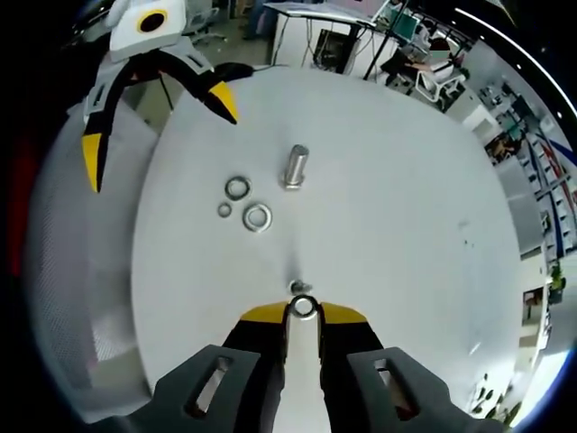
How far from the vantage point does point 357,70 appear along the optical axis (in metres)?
1.453

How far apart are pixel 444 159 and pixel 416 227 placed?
0.273 m

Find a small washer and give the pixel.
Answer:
(304,308)

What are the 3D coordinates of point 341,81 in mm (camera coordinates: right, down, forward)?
(115, -357, 387)

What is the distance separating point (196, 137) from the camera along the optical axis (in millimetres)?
257

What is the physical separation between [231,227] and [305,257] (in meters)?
0.095

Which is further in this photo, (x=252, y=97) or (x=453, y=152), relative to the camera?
(x=453, y=152)

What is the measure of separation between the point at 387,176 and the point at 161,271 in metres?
0.363

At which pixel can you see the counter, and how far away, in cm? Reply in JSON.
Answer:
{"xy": [388, 180], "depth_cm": 29.0}

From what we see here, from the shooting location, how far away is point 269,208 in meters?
0.236

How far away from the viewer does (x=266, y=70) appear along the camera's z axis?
35.6 centimetres

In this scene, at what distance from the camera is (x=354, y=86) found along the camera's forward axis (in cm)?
39.1

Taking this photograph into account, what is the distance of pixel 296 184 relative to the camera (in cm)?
24.3

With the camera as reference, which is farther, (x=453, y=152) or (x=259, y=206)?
(x=453, y=152)

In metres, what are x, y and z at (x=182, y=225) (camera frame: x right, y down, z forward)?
(-0.143, 0.007, 0.209)

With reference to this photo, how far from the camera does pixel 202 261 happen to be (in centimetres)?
20.0

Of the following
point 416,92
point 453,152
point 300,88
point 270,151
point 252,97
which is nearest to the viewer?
point 270,151

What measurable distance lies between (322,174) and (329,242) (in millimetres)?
99

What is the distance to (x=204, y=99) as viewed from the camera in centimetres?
15.6
